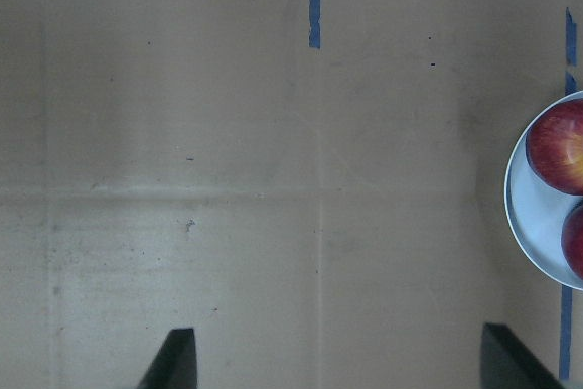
- gripper move toward the apple at 573,142: Right by 19.7 cm / up by 6.0 cm / forward by 20.3 cm.
